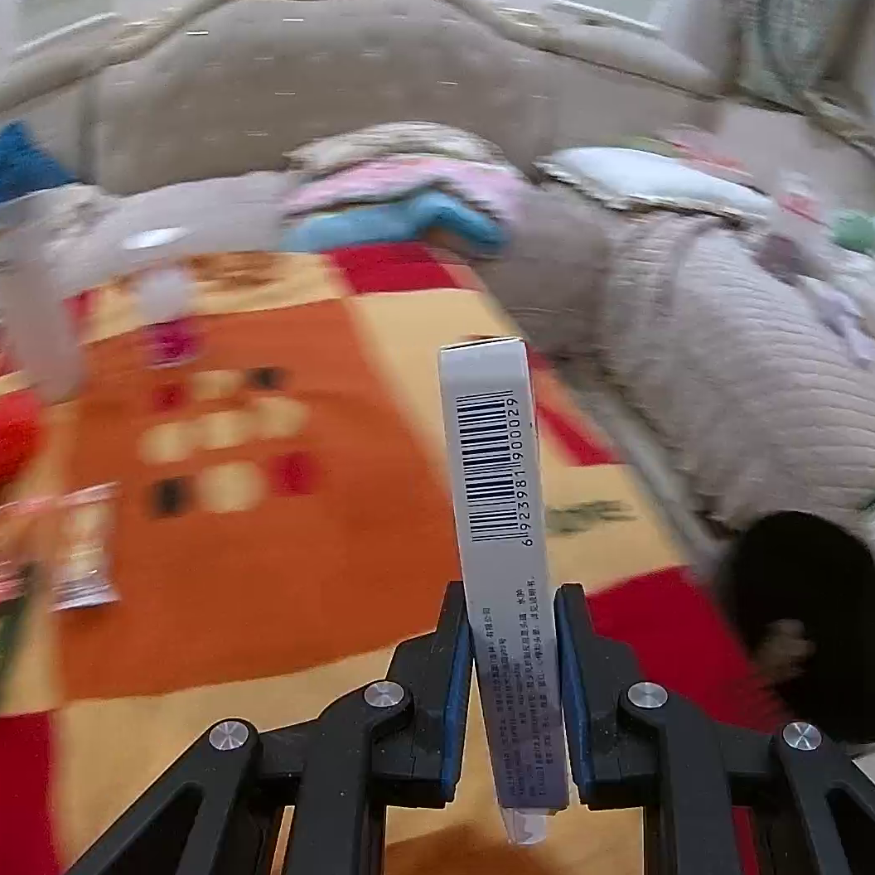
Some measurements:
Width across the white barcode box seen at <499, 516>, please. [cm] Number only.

1.8

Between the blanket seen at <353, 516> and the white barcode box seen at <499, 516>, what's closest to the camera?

white barcode box

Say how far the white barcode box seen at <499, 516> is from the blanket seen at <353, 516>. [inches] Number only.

7.4

